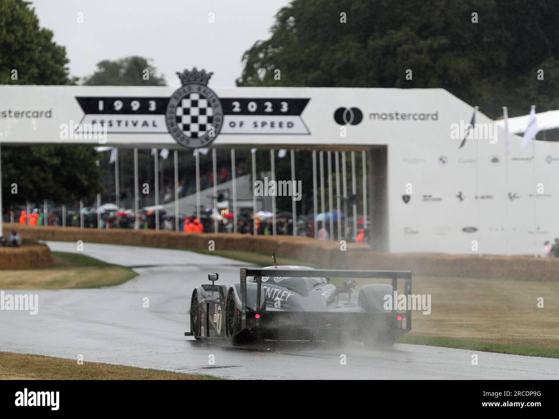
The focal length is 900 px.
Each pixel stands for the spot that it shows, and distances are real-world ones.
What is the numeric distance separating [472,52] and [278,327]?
52.4m

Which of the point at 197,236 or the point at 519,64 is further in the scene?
the point at 519,64

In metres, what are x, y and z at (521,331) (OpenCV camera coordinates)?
(3.92, 1.97, 14.62)

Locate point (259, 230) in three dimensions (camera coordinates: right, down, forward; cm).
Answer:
(-107, 113, 4919)

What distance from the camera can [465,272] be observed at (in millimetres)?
27478

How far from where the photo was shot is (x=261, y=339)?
1099 centimetres

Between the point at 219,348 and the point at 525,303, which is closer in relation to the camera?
the point at 219,348

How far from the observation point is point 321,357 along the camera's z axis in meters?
10.6

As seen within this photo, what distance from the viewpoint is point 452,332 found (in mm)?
14302

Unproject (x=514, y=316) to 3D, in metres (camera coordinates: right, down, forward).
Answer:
(4.44, 2.02, 17.05)

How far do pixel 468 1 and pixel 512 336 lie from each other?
1934 inches

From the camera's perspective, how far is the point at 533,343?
41.9 ft

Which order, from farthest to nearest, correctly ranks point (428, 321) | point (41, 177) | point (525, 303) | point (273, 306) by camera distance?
1. point (41, 177)
2. point (525, 303)
3. point (428, 321)
4. point (273, 306)

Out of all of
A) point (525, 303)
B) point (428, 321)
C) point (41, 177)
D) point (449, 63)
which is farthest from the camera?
point (449, 63)

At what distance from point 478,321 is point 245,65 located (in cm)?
5406

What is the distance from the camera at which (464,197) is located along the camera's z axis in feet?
99.9

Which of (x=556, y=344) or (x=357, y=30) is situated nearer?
(x=556, y=344)

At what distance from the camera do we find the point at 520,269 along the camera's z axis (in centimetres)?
2581

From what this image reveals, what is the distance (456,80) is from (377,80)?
4996mm

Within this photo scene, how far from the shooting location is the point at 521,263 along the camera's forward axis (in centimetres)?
2582

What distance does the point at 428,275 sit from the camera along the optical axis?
1114 inches

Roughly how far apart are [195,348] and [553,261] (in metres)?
15.7

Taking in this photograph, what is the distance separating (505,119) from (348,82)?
3168 centimetres
